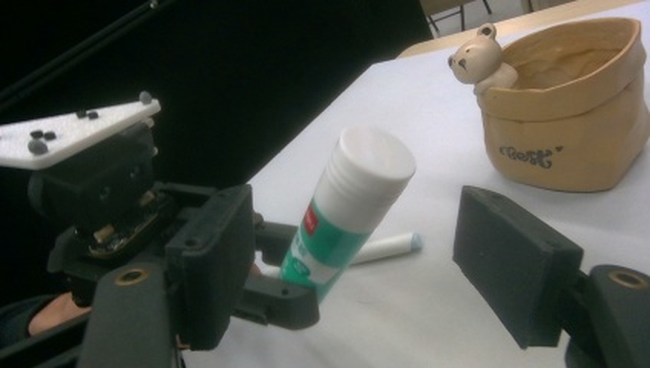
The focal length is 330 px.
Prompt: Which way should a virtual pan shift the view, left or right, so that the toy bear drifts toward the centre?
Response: right

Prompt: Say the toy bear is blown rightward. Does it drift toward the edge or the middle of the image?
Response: the edge

